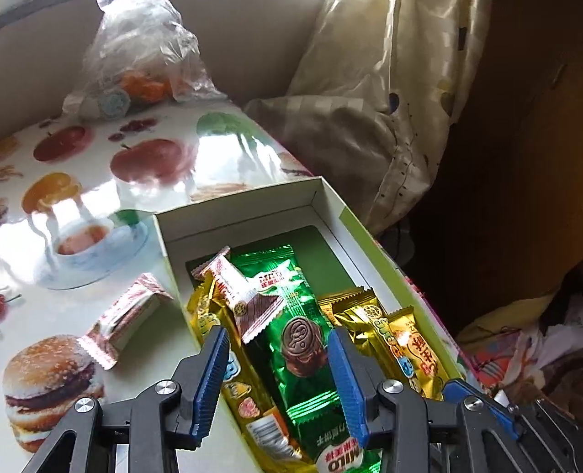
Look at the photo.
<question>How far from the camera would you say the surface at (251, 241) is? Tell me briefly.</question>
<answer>Its depth is about 0.227 m.</answer>
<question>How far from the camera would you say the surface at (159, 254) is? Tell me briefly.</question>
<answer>About 0.203 m from the camera.</answer>
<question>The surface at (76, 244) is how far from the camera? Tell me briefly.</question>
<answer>0.187 m from the camera.</answer>
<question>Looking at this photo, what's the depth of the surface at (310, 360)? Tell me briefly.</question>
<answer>0.148 m or so.</answer>
